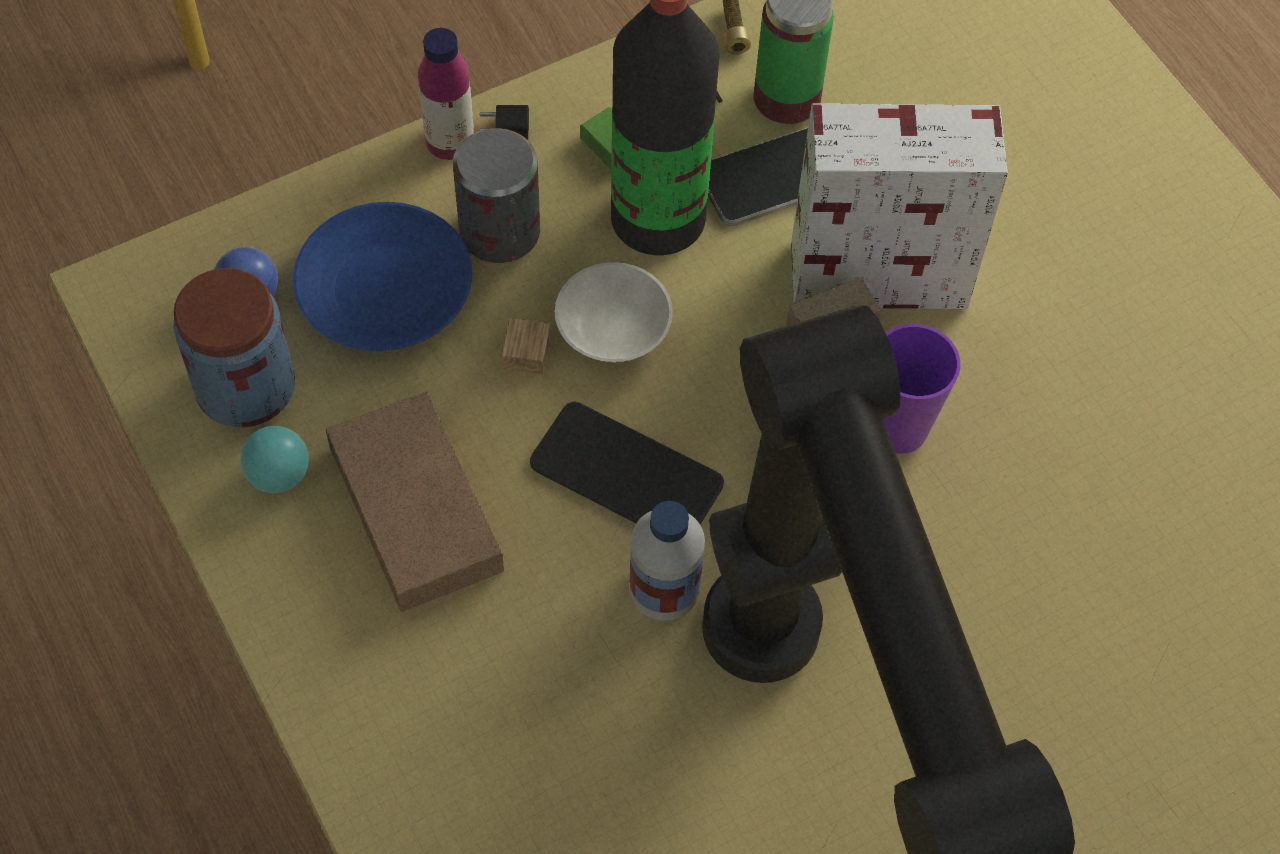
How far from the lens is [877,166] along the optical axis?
167.0cm

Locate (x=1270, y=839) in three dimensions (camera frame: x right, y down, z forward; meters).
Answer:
(0.495, 0.324, 1.612)

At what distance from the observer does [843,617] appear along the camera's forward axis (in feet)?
5.570

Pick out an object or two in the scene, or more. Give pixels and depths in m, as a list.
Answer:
- bottle (666, 562): 1.610 m
- plug (510, 118): 1.916 m

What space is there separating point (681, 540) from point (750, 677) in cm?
13.7

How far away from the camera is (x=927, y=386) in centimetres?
175.8

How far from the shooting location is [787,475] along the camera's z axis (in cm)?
137.8

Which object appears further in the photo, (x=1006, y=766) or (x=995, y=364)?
(x=995, y=364)

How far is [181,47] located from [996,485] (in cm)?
154.7

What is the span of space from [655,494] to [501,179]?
0.304 m

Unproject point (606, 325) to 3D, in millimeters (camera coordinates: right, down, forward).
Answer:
(-30, -90, 1828)

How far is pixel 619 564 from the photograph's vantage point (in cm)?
171.7

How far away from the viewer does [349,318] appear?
1826 millimetres

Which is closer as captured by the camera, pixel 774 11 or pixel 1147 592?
pixel 1147 592

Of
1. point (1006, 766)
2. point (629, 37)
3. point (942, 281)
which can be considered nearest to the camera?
point (1006, 766)

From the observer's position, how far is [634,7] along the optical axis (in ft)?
9.502

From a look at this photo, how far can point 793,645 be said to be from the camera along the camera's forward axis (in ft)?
5.402

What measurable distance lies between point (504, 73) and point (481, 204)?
1092 mm
